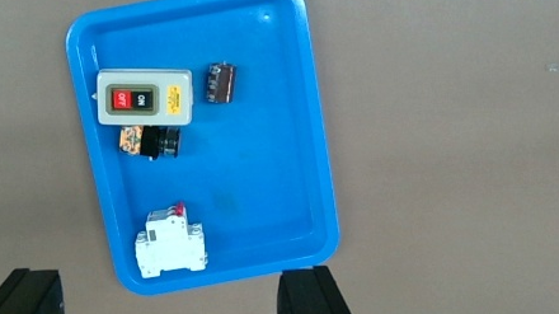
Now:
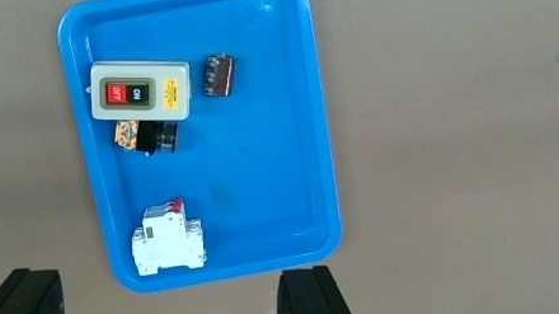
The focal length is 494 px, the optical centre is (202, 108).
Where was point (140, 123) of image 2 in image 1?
[144, 129]
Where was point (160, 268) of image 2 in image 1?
[163, 271]
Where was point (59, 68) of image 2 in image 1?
[66, 75]
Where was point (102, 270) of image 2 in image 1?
[105, 273]
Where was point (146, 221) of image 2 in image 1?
[149, 225]
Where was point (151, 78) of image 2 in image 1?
[155, 84]
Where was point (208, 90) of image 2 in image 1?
[210, 97]
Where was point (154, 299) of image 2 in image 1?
[156, 302]
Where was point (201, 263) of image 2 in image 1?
[202, 266]
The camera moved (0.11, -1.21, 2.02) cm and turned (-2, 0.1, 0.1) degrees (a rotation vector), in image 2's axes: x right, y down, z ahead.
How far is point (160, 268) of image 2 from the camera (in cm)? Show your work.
Match in image 1: (163, 271)
Lens distortion: small
Corrected for the turn = (163, 271) rotated by (2, -0.1, -0.1) degrees = (163, 252)
Disparity in y = 252 - 268 = -16 px
Pixels from centre = 252 - 108 = 144 px
Depth = (focal length * move down - pixels from centre * move ahead) / disparity = (494 * (-1.21) - 144 * 2.02) / (-16) = (-597.74 - 290.88) / (-16) = -888.62 / (-16) = 55.5 cm
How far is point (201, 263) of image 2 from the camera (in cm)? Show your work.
Match in image 1: (202, 266)
Lens distortion: small
Corrected for the turn = (202, 266) rotated by (2, -0.1, -0.1) degrees = (201, 247)
Disparity in y = 247 - 263 = -16 px
Pixels from centre = 247 - 108 = 139 px
Depth = (focal length * move down - pixels from centre * move ahead) / disparity = (494 * (-1.21) - 139 * 2.02) / (-16) = (-597.74 - 280.78) / (-16) = -878.52 / (-16) = 54.9 cm
